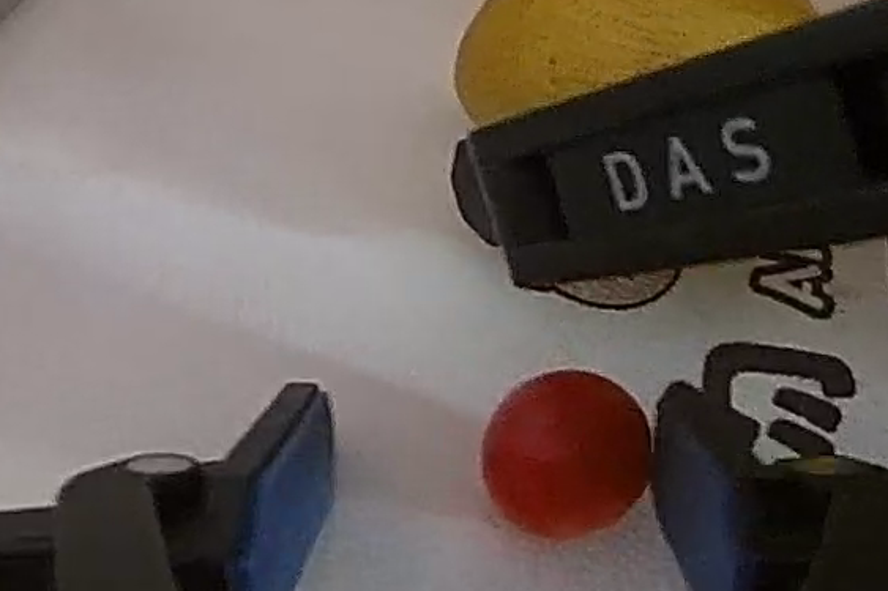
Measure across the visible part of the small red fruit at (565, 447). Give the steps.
True size ~ 2.4 cm
Endpoints: (565, 369), (565, 541)
Apparent size = 541 - 369 = 172 px
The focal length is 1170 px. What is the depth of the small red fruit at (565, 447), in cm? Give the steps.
Distance = focal length * true size / apparent size = 1170 * 2.4 / 172 = 16.3 cm
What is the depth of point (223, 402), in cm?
17.3
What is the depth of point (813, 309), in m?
0.20
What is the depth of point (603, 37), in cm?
18.5
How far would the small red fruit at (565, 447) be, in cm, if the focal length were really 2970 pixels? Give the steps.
Distance = focal length * true size / apparent size = 2970 * 2.4 / 172 = 41.4 cm
